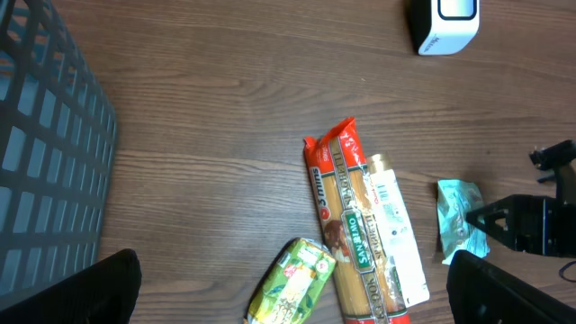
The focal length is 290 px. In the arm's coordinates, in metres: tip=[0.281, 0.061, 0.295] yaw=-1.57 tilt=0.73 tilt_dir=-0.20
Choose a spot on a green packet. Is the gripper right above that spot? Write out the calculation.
Green packet: pixel (283, 304)
Spot straight below the gripper: (245, 246)
Gap right in the image ≈ 0.046 m
Gap up in the image ≈ -0.067 m
Image right, in the arm's axes = (cos(yaw), sin(yaw)) = (cos(-1.57), sin(-1.57)) = (0.001, -1.000)
Image up, in the arm's axes = (-sin(yaw), cos(yaw)) = (1.000, 0.001)
Move = gap right × image right + gap up × image up = 0.046 × (0.001, -1.000) + (-0.067) × (1.000, 0.001) = (-0.067, -0.046) m
Goal = tip + move = (0.281, 0.061) + (-0.067, -0.046) = (0.214, 0.015) m
Distance to move = √((-0.067)² + (-0.046)²) = 0.081 m
Lined up (within 0.02 m)? 0.081 ≥ 0.02, so no
